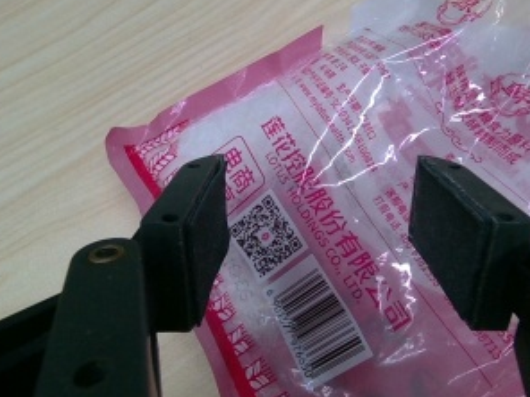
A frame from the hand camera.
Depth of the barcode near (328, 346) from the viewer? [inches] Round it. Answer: 5
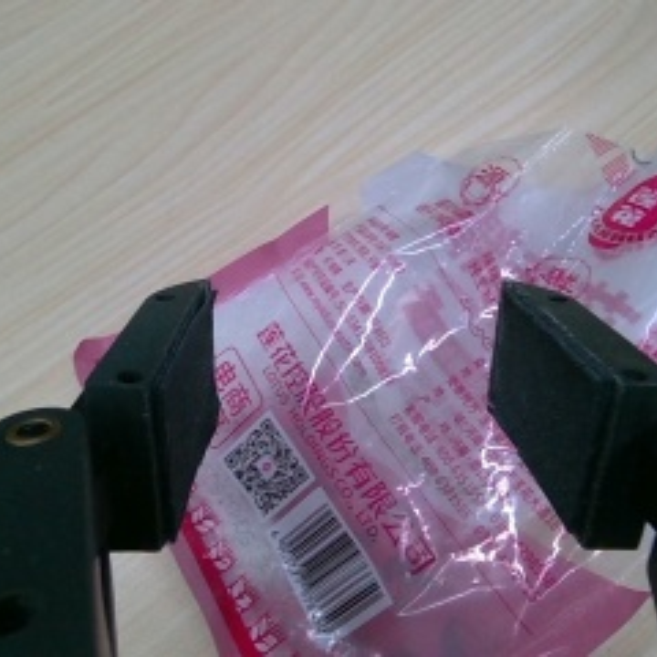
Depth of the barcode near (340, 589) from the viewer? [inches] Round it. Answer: 6
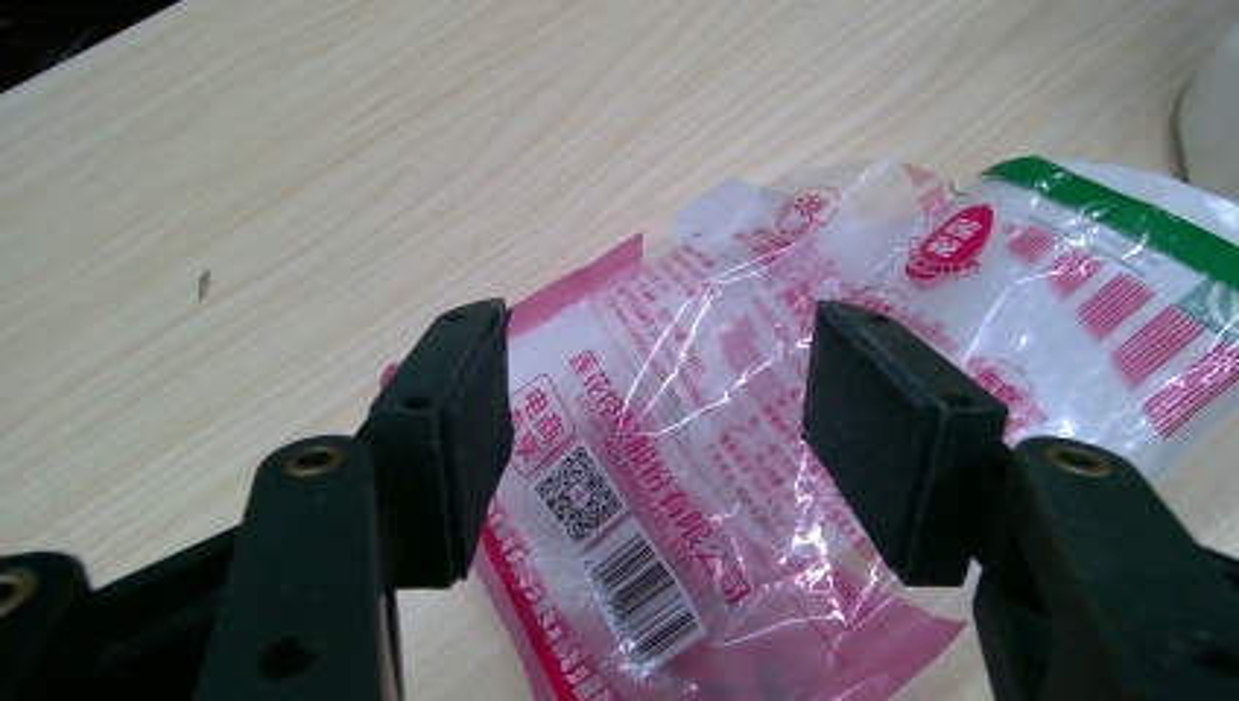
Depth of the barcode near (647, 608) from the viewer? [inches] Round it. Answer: 7
